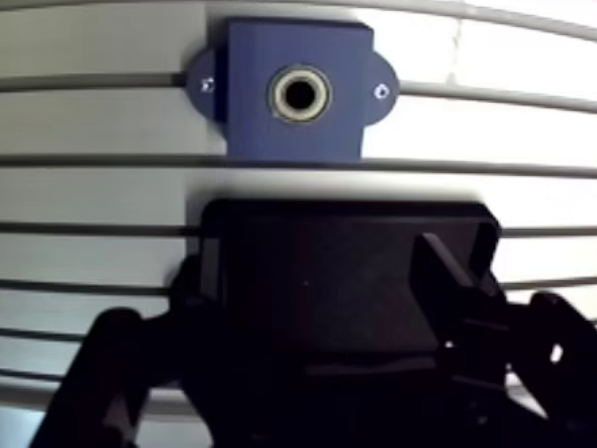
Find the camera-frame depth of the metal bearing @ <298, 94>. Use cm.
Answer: Roughly 26.6 centimetres from the viewpoint.
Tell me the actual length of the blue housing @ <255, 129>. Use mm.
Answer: Looks like 120 millimetres.
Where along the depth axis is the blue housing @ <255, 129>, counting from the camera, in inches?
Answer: Close to 10.8 inches.
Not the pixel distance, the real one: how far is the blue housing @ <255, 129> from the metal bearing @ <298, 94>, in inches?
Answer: Approximately 1.2 inches.
